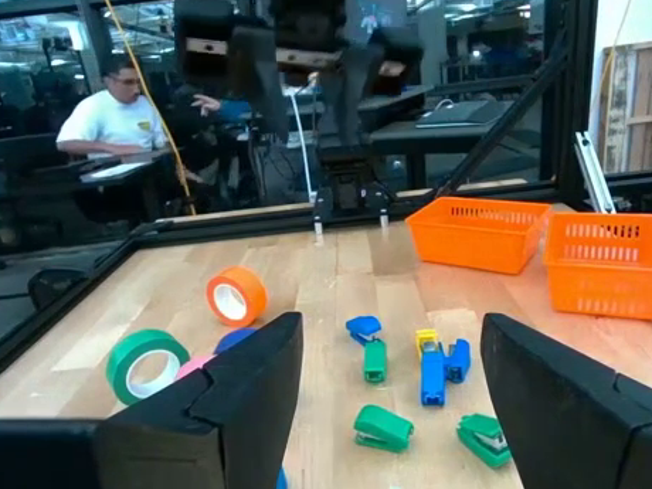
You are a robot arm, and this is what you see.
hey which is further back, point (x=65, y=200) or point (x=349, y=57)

From the camera's viewpoint, the farther of point (x=65, y=200) and point (x=349, y=57) is point (x=65, y=200).

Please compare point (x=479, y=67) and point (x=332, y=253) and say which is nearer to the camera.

In the depth comparison of point (x=479, y=67) and point (x=332, y=253), the closer one is point (x=332, y=253).

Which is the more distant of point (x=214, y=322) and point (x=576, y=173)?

Between point (x=576, y=173) and point (x=214, y=322), the one that lies farther from the camera is point (x=576, y=173).

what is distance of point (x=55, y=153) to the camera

The z-distance from the camera to point (x=55, y=153) is 211.1 centimetres.

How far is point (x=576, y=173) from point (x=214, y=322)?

The direct distance between point (x=576, y=173) and point (x=214, y=322) works out to 60.5 centimetres.

